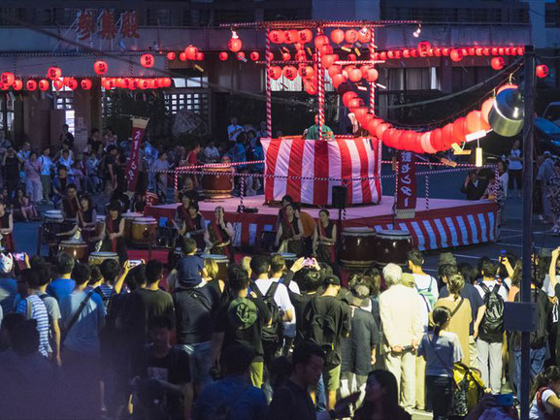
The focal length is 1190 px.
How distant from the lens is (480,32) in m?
48.3

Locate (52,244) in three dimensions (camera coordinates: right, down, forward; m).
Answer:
(-3.62, 0.56, 19.06)

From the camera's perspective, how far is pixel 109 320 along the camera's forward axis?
10678 mm

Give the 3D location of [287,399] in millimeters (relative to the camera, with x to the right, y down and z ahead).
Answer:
(49, 1196, 7551)

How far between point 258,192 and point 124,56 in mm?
8488

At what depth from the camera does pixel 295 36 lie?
81.8 feet

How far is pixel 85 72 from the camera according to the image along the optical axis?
36805mm

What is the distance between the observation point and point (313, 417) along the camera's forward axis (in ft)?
25.1

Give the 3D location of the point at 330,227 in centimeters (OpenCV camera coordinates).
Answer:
(78, 27, 1855)

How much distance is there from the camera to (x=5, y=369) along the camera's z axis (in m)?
8.88

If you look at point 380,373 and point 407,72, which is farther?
point 407,72

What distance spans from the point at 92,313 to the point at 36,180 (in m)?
17.6

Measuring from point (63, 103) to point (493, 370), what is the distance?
3025 cm

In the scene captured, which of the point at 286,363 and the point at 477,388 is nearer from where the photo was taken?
the point at 286,363

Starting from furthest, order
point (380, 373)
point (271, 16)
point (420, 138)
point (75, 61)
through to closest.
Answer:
point (271, 16) > point (75, 61) > point (420, 138) > point (380, 373)

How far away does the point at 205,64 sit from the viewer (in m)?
45.1

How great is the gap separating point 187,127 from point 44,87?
8551mm

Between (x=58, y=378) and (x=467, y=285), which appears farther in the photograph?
(x=467, y=285)

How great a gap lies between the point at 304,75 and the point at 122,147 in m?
8.25

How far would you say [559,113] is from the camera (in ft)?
153

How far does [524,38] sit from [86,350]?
41.3 m

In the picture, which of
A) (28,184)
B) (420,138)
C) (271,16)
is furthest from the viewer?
(271,16)

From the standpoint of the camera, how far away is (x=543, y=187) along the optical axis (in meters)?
26.1
